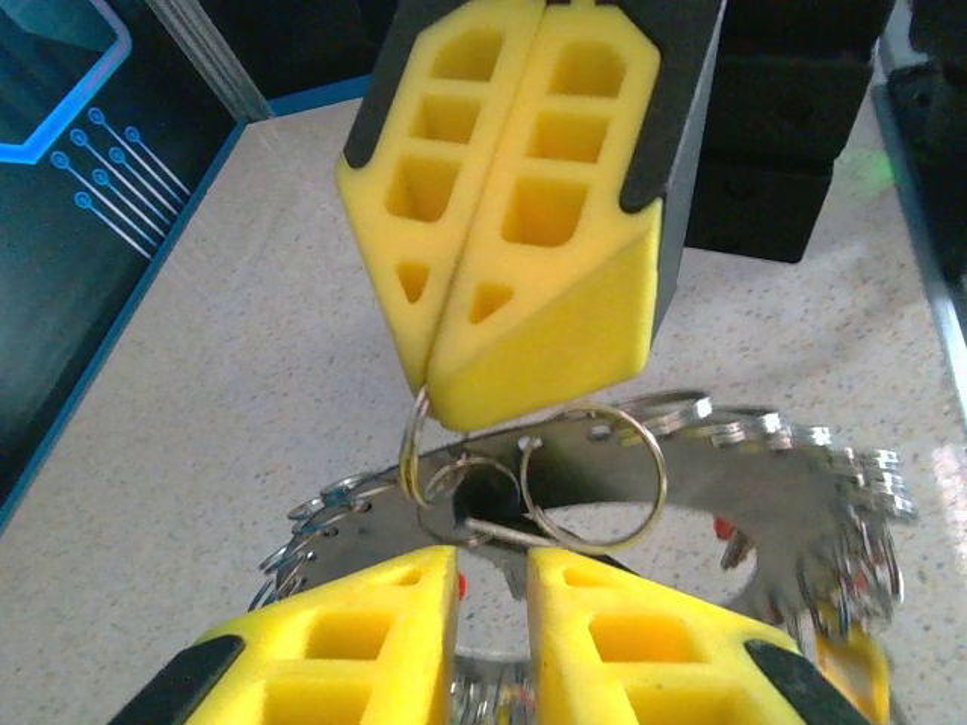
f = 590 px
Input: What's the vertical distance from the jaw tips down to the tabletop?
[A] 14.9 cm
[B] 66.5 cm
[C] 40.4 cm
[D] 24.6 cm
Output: D
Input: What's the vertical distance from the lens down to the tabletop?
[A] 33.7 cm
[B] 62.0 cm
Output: A
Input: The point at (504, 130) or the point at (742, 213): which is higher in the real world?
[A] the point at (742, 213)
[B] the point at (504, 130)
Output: B
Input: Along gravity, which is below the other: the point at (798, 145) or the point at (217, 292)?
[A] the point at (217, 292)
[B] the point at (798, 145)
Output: A
